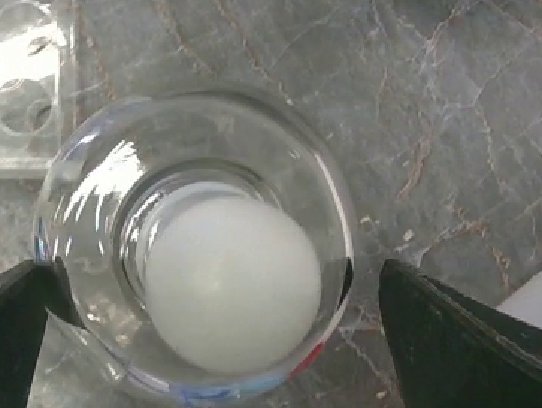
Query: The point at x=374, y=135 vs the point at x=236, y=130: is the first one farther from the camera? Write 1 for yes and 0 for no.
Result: 1
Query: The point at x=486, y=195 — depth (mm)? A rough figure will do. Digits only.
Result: 201
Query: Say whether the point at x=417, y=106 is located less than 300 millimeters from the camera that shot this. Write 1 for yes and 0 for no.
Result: 1
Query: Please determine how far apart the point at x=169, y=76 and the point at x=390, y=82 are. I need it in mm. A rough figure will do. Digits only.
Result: 72
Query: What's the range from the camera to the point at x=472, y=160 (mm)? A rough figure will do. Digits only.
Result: 200
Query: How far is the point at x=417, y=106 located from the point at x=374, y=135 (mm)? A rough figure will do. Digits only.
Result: 17
